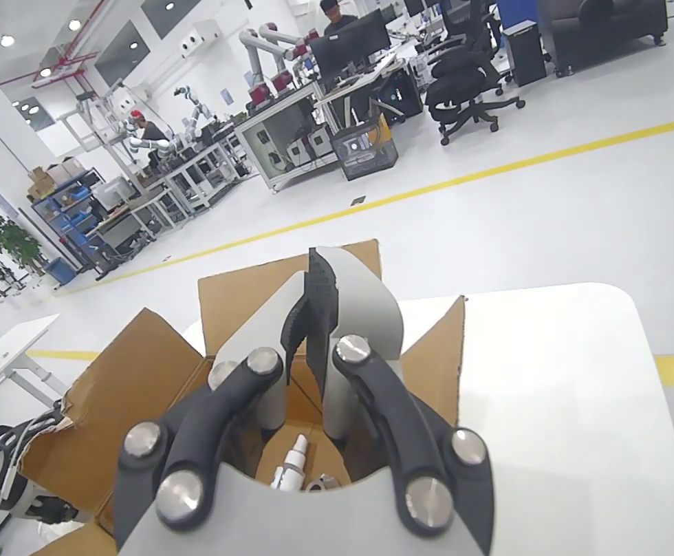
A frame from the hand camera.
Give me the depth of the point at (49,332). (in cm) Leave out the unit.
384

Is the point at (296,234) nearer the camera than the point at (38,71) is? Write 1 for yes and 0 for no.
1

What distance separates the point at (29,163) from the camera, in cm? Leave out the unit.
454

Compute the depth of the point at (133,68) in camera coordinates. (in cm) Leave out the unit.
600

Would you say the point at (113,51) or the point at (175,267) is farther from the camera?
point at (113,51)

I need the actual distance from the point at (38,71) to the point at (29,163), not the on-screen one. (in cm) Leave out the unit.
261

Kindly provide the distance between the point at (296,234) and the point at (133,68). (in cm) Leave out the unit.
617

